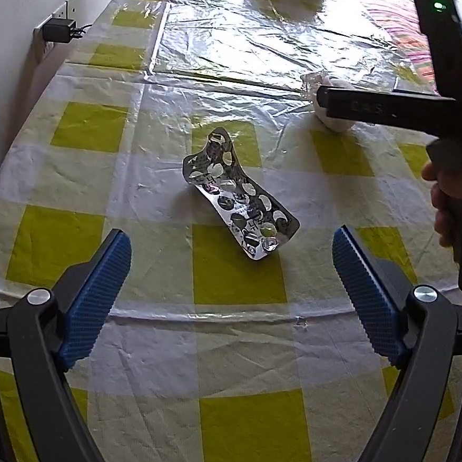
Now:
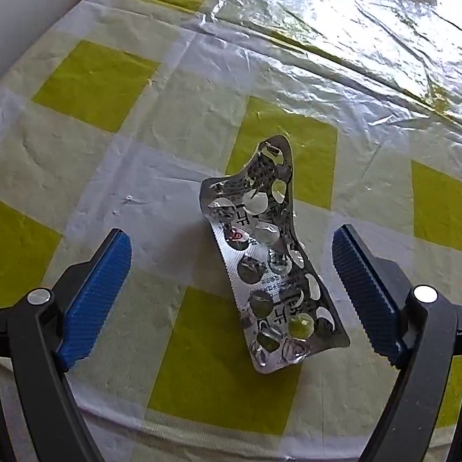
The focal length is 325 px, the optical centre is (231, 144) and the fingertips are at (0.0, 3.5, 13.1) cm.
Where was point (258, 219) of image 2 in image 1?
[220, 178]
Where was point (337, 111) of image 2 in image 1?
[250, 112]
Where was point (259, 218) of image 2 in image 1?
[221, 178]
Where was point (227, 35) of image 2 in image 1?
[164, 81]
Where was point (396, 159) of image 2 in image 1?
[299, 132]
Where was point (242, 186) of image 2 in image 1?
[205, 161]
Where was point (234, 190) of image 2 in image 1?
[201, 164]
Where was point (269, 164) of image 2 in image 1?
[217, 145]
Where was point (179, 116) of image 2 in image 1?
[153, 135]
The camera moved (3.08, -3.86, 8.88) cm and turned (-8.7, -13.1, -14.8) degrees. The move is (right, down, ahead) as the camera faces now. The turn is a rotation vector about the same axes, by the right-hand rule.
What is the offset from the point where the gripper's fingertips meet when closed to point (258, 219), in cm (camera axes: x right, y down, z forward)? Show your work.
Same point in image 1: (220, 178)
Lens distortion: small
Corrected for the turn = (220, 178) rotated by (8.7, 13.1, 14.8) degrees = (292, 135)
Disparity in y = 135 - 219 = -84 px
Pixels from centre = 135 - 144 = -9 px
Depth = (focal length * move down - pixels from centre * move ahead) / disparity = (325 * (-3.86) - (-9) * 8.88) / (-84) = (-1254.5 - (-79.92)) / (-84) = -1174.58 / (-84) = 14.0 cm
Right of the camera = (x - centre x) * depth / focal length = (258 - 231) * 14.0 / 325 = 1.2 cm
Down from the camera = (y - centre y) * depth / focal length = (219 - 144) * 14.0 / 325 = 3.2 cm
From the fingertips = (right, down, depth) - fingertips = (1.2, 3.2, 14.0) - (0.0, 3.5, 13.1) = (1.2, -0.3, 0.9) cm
If I closed now, would that point be between the fingertips? maybe
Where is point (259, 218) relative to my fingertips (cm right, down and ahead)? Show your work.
Same point in image 1: (221, 178)
Lens distortion: small
Corrected for the turn = (221, 178) rotated by (8.7, 13.1, 14.8) degrees = (293, 135)
Disparity in y = 135 - 218 = -83 px
Pixels from centre = 135 - 144 = -9 px
Depth = (focal length * move down - pixels from centre * move ahead) / disparity = (325 * (-3.86) - (-9) * 8.88) / (-83) = (-1254.5 - (-79.92)) / (-83) = -1174.58 / (-83) = 14.2 cm
Right of the camera = (x - centre x) * depth / focal length = (259 - 231) * 14.2 / 325 = 1.2 cm
Down from the camera = (y - centre y) * depth / focal length = (218 - 144) * 14.2 / 325 = 3.2 cm
From the fingertips = (right, down, depth) - fingertips = (1.2, 3.2, 14.2) - (0.0, 3.5, 13.1) = (1.2, -0.3, 1.1) cm
If I closed now, would that point be between the fingertips? maybe
